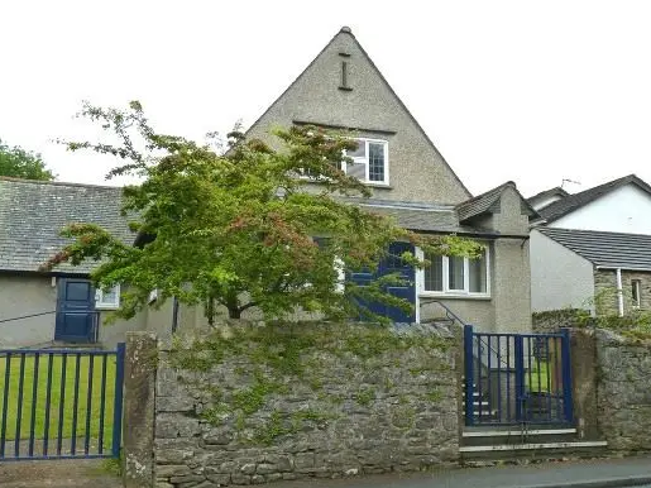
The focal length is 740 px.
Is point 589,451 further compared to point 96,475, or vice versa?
point 589,451

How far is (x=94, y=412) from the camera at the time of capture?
12585 mm

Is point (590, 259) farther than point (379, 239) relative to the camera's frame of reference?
Yes

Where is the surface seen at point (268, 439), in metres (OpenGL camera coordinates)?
(-0.75, -2.58, -9.79)

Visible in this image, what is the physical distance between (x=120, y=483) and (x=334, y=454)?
2789 millimetres

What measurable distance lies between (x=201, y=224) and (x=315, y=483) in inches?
146

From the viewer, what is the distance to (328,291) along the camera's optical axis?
10345 mm

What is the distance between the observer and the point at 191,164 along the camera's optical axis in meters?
9.76

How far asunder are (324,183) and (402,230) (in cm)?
132

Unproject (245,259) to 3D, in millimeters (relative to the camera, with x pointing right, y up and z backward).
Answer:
(-1040, -207, -9758)

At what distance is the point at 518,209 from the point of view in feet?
61.9

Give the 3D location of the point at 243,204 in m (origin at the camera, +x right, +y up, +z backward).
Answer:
(-1.06, 0.52, -9.70)

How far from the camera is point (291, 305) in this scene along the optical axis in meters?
10.1

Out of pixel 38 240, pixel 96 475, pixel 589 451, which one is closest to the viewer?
pixel 96 475

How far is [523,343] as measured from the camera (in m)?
11.7

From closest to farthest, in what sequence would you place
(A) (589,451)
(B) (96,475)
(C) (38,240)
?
(B) (96,475)
(A) (589,451)
(C) (38,240)

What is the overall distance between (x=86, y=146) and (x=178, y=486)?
4.65 metres

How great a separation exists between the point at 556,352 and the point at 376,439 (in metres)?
3.72

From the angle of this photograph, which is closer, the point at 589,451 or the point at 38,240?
the point at 589,451

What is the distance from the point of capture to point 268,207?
30.9ft

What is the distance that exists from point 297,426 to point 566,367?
485 centimetres

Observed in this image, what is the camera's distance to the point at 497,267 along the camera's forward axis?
60.7ft

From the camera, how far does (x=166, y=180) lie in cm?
972
